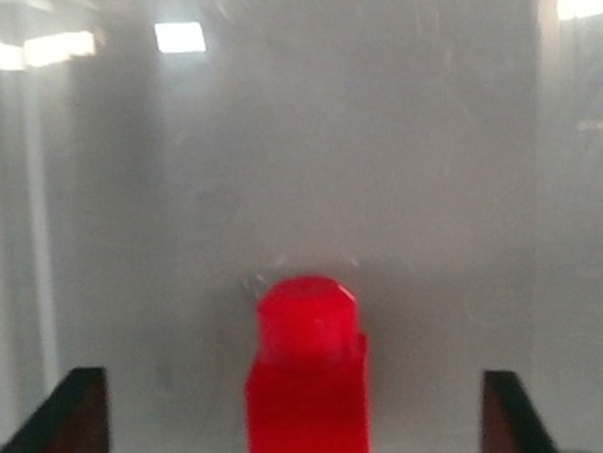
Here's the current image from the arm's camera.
(1) What's the distance from my viewpoint to pixel 210,20 in mm? Roughly is fine. Number only.
Solution: 195
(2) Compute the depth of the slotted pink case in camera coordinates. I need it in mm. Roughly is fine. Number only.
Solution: no slotted pink case visible
(3) At what distance from the camera does the red block appear in mm? Roughly is fine. Number only.
Solution: 183
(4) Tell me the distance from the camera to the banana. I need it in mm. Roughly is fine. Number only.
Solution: banana not found
(5) How far off is pixel 596,237 from pixel 40,253 in mm? Roughly is fine. Number only.
Solution: 165
